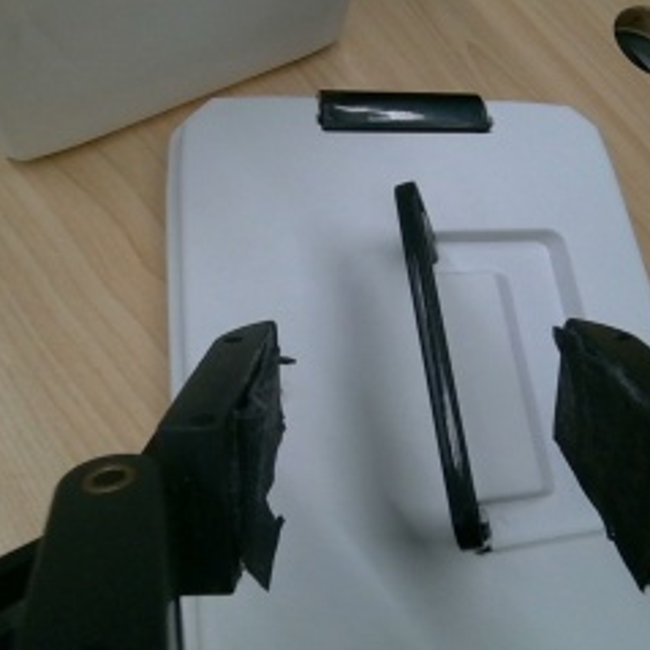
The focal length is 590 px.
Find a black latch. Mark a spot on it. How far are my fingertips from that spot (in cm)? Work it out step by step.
Where the fingertips would meet: at (415, 369), depth ≈ 11.2 cm
Black latch: at (403, 110), depth ≈ 22.2 cm
Ahead = object depth - fingertip depth = 22.2 - 11.2 = 11.0 cm
Right of the fingertips ≈ 0.5 cm
Down from the fingertips ≈ -8.9 cm
Distance = √(ahead² + right² + down²) = √(11.0² + 0.5² + (-8.9)²) = 14.2 cm
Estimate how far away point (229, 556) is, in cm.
7.3
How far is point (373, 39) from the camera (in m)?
0.273
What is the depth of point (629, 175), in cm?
27.5
